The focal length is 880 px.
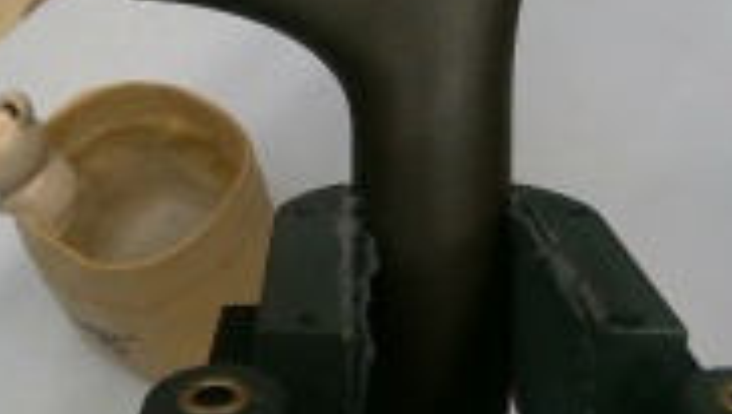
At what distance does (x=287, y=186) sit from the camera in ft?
1.139

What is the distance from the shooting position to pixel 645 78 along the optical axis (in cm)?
35.9

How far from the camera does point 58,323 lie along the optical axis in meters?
0.318

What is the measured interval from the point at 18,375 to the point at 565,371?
0.889 ft

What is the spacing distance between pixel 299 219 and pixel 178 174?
0.202m

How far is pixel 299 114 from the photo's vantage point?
371mm

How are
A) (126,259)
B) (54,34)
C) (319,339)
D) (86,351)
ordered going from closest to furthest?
(319,339)
(126,259)
(86,351)
(54,34)

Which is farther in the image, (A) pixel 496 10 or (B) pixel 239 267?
(B) pixel 239 267

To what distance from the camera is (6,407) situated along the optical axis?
29.9 centimetres

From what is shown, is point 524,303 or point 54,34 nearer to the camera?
point 524,303

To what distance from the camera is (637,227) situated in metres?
0.315

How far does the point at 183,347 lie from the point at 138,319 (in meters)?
0.020

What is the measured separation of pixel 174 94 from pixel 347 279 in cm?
20.2

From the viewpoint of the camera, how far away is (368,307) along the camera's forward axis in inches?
3.59

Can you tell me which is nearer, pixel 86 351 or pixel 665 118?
pixel 86 351

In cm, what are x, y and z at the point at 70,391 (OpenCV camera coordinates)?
(-10.2, 6.4, 30.0)

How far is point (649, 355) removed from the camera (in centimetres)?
7.5

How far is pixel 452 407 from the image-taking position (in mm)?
90

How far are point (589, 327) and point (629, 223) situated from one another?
0.830 feet

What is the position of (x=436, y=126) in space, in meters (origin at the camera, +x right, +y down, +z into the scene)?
(0.007, -0.008, 0.089)

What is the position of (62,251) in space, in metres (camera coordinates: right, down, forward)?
(-0.084, 0.012, 0.241)

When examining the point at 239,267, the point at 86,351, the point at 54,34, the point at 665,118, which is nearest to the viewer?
the point at 239,267
